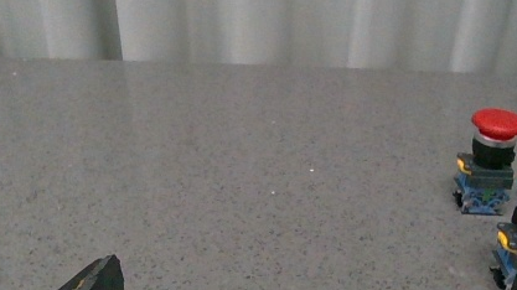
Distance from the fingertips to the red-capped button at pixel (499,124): 295 millimeters.
